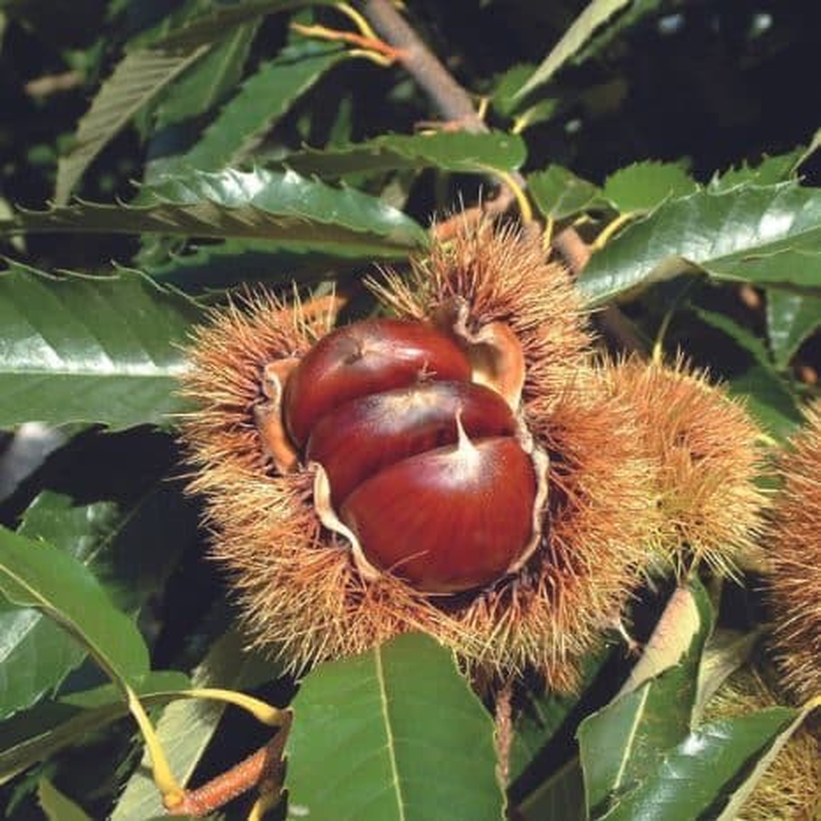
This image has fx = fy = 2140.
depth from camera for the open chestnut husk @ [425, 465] It's roughly 37.4 centimeters from the lens.
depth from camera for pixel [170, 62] It's roughly 54.5 centimeters from the lens.
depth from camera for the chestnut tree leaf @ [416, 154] It's roughly 46.7 centimeters from the lens.
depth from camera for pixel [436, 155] It's roughly 47.4 centimeters from the lens.
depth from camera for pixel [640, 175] It's roughly 48.5 centimeters from the lens.
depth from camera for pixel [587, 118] It's roughly 58.1 centimeters from the lens.
